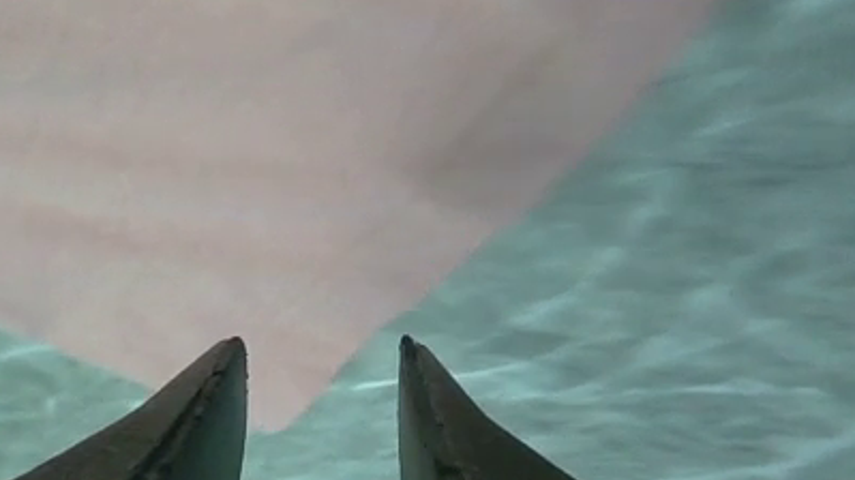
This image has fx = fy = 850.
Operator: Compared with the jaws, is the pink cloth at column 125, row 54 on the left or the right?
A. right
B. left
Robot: B
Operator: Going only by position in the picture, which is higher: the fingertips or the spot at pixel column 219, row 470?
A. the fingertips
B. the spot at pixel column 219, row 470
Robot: A
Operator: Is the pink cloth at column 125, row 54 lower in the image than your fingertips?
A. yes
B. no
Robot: B
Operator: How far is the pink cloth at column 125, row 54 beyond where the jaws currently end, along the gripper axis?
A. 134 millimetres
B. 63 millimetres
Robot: B
